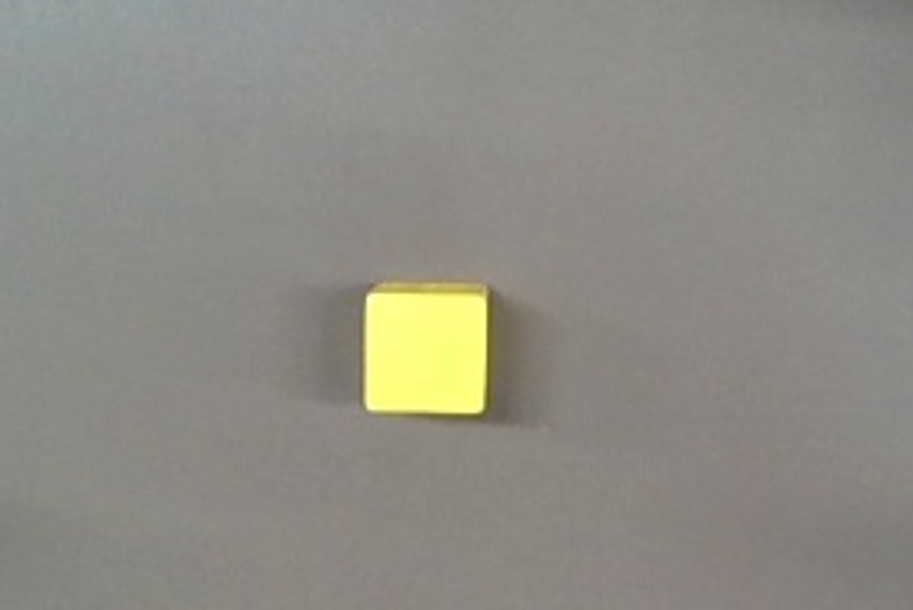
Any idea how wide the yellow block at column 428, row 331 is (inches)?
approximately 2.0 in
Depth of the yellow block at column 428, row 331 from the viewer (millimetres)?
approximately 528 mm
